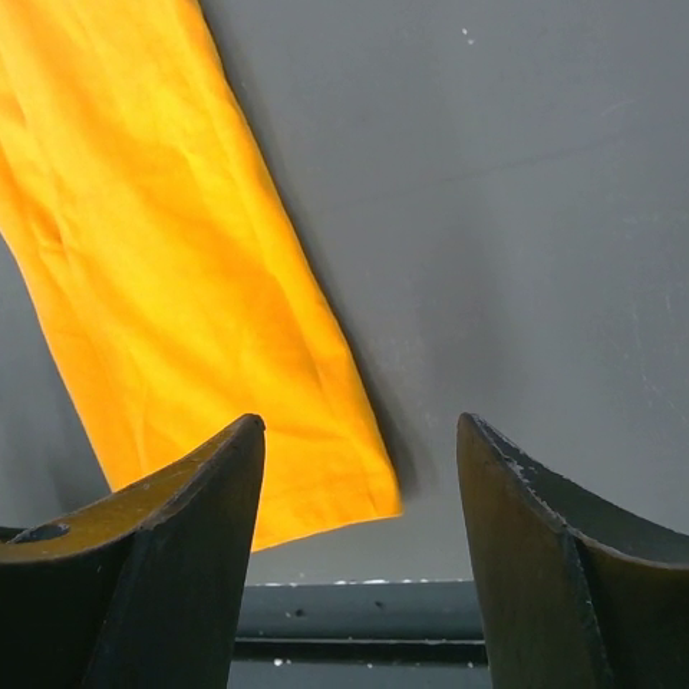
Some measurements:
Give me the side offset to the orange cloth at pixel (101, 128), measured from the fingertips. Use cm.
Left by 13.8 centimeters.
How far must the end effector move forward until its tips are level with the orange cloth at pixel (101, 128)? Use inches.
7.7 inches.
